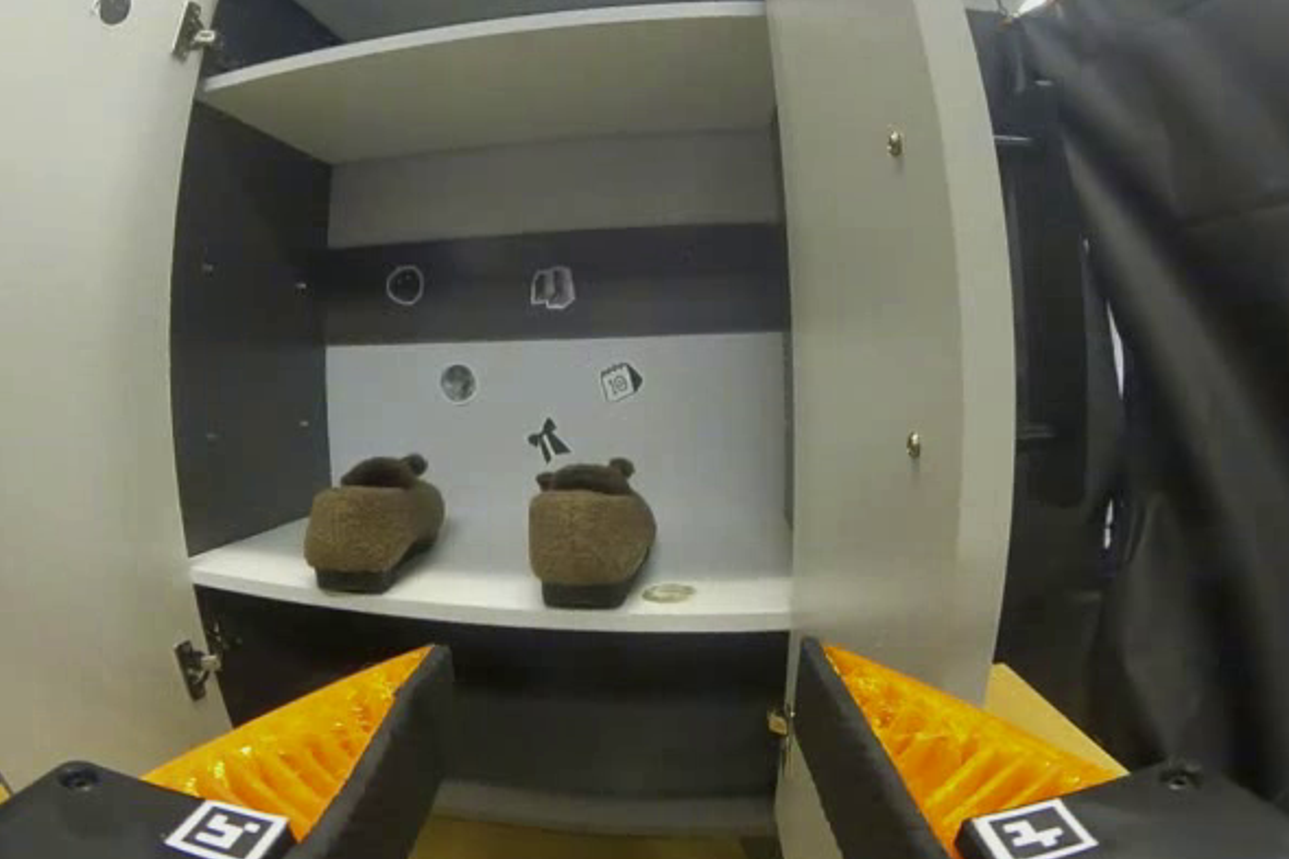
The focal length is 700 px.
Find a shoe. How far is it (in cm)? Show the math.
Pixel: (593, 521)
Endpoints: (529, 534), (654, 534)
Span in the image = 654 - 529 = 125 px
True span ~ 8.2 cm
Depth = focal length * true span / span in the image = 700 * 8.2 / 125 = 45.9 cm
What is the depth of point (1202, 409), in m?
0.77
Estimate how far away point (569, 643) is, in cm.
66.2
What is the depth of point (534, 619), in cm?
42.4
